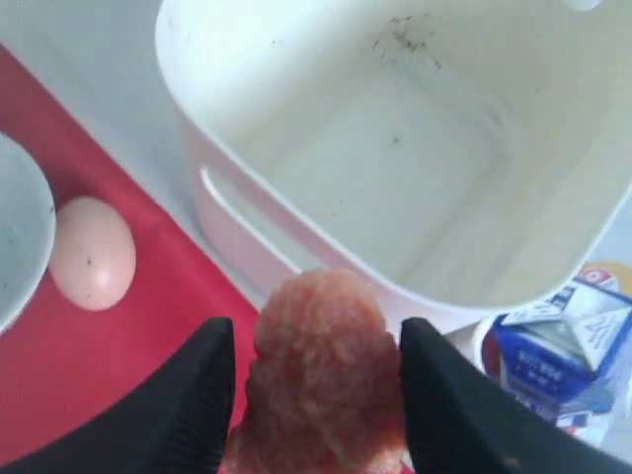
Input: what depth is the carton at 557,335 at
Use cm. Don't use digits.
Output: twenty centimetres
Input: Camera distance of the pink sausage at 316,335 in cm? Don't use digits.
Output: eleven centimetres
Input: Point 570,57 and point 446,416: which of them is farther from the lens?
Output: point 570,57
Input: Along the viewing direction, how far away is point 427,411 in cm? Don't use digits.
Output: ten centimetres
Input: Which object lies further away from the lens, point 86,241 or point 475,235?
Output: point 475,235
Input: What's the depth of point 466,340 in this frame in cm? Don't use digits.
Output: twenty-one centimetres
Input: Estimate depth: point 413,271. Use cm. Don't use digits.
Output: thirty-one centimetres
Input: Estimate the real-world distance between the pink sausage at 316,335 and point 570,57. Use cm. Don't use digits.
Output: twenty-nine centimetres
